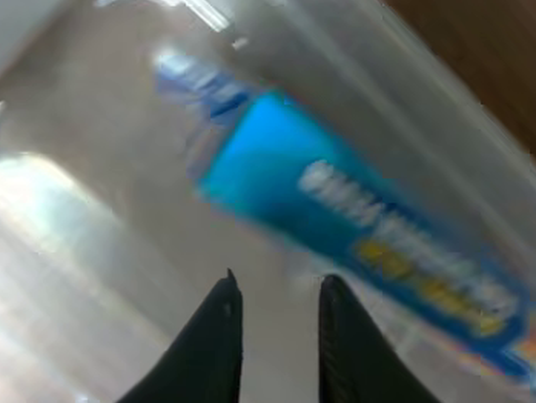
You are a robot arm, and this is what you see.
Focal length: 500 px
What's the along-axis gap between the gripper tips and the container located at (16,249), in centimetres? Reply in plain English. The forward offset of the container located at (16,249) from the gripper's fingertips along the approach axis is 8.5 centimetres.
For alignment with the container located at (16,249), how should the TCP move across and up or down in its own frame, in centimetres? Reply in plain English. To center the container located at (16,249) on the tool axis, the gripper moves 10.3 centimetres to the left and 5.1 centimetres down.
